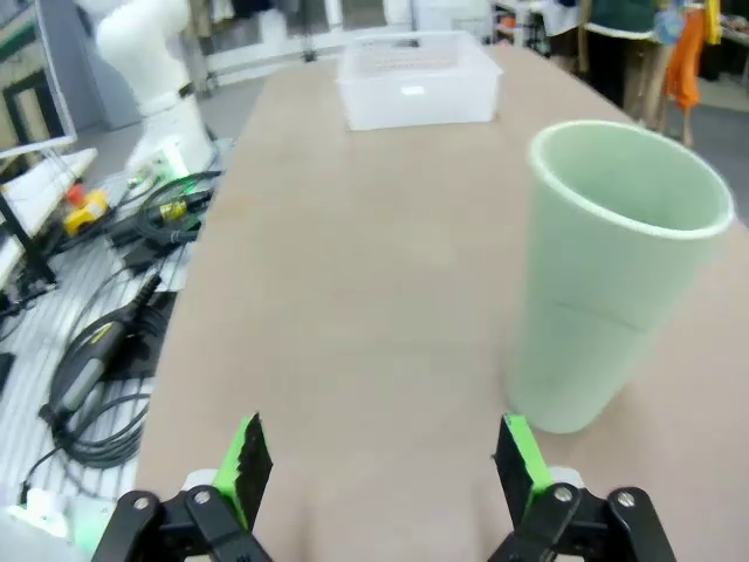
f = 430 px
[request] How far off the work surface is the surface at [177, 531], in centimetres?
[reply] It's 14.1 centimetres up.
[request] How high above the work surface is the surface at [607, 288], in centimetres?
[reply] It's 13.0 centimetres up.
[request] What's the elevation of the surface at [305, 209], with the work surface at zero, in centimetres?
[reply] It's 0.0 centimetres up.
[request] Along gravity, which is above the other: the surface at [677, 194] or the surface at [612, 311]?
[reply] It's the surface at [677, 194].
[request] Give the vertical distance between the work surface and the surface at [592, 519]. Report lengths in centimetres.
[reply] Its height is 13.4 centimetres.
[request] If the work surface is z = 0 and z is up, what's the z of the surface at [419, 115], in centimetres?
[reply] It's 1.9 centimetres up.
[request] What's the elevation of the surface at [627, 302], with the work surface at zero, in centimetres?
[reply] Its height is 12.6 centimetres.
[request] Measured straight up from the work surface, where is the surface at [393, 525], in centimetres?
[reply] Its height is 0.0 centimetres.
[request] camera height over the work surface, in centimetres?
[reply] The camera is at 23.5 centimetres.
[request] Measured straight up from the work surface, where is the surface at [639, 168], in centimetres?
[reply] It's 14.3 centimetres up.
